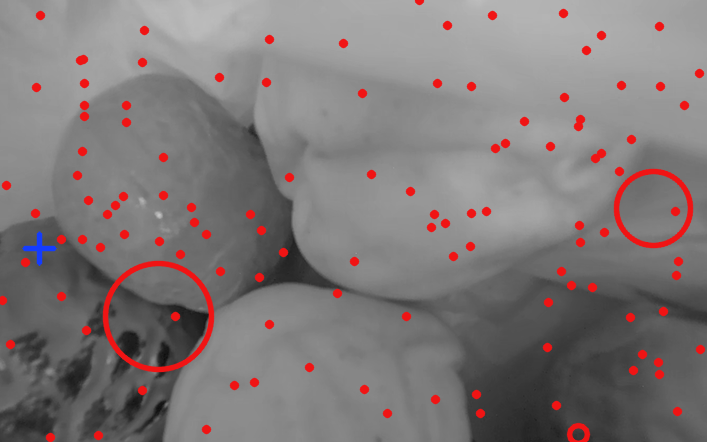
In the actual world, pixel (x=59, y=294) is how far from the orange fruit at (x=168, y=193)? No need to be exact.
about 3 centimeters
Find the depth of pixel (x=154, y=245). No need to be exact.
about 7 centimeters
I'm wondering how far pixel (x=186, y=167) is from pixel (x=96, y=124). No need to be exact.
about 2 centimeters
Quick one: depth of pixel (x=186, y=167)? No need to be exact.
about 7 centimeters
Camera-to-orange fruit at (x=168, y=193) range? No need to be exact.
about 7 centimeters
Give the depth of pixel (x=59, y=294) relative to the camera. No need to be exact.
about 7 centimeters
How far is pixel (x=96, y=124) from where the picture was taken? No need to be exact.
about 7 centimeters
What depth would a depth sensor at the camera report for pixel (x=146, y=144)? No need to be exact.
about 7 centimeters
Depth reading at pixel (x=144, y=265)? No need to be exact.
about 7 centimeters
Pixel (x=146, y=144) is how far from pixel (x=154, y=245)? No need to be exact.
about 2 centimeters
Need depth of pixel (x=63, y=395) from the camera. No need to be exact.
about 7 centimeters
